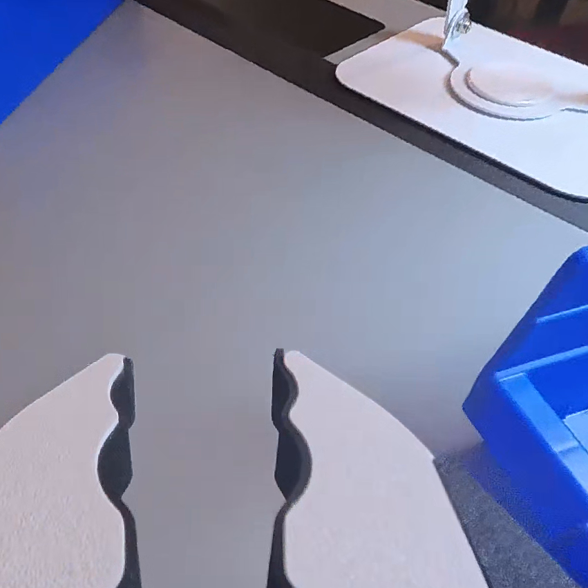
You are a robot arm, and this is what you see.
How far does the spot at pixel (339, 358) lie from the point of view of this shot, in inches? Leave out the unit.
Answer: 11.4
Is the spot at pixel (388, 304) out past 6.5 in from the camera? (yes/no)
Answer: Yes.
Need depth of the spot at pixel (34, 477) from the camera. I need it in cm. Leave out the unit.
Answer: 8.0
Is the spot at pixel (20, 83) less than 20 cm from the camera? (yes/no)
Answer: No.
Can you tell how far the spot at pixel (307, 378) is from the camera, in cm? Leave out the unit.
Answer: 11.6
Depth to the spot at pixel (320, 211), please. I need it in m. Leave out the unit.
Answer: 0.373
